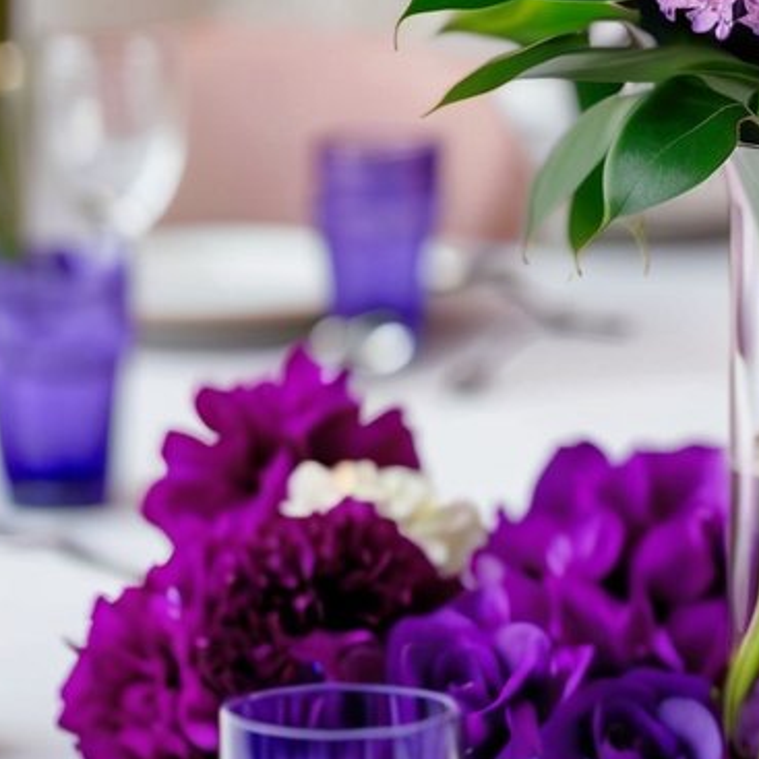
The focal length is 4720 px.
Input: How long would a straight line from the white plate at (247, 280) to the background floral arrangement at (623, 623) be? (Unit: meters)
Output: 0.96 meters.
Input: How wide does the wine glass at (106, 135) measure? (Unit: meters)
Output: 0.07 meters.
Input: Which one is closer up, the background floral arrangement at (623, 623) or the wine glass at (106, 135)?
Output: The background floral arrangement.
